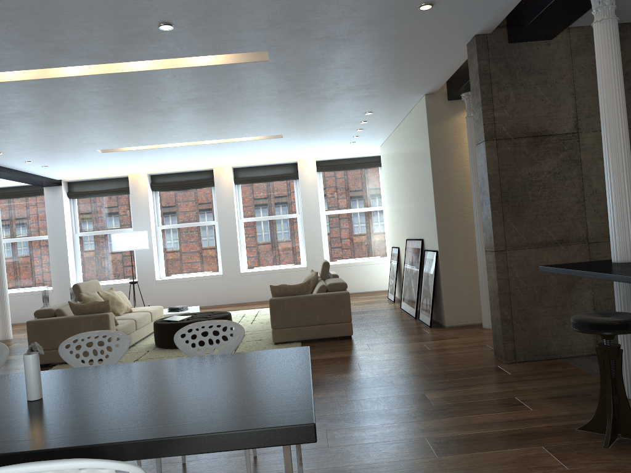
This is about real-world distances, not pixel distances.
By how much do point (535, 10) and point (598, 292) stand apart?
8.29 feet

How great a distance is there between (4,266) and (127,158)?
2823mm

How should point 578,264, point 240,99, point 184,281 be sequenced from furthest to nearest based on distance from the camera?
point 184,281 → point 240,99 → point 578,264

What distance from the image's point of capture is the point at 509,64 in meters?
4.96

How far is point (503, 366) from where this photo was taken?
4876 millimetres

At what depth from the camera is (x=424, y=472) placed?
290 centimetres

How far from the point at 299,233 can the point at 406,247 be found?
3814 millimetres

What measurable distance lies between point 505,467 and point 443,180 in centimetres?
461

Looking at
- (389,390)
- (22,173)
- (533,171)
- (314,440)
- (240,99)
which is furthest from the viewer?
(22,173)

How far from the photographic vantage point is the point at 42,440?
172 centimetres

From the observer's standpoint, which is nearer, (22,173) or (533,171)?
(533,171)

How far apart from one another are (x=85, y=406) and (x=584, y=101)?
4790mm

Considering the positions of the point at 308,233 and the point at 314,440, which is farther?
the point at 308,233

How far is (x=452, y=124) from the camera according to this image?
7009 mm

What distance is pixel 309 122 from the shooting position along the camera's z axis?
8067mm

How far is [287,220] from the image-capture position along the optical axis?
1228 cm

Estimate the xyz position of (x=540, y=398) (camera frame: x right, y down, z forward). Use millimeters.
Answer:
(1608, 1163, 3913)

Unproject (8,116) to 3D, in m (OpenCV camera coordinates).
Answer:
(-3.55, -1.39, 6.32)

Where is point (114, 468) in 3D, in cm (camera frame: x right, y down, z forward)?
(-47, 54, 127)

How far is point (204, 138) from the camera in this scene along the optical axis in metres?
8.61

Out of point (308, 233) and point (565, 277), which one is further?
point (308, 233)

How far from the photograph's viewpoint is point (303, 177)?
12.0 metres

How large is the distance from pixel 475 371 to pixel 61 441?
384 cm
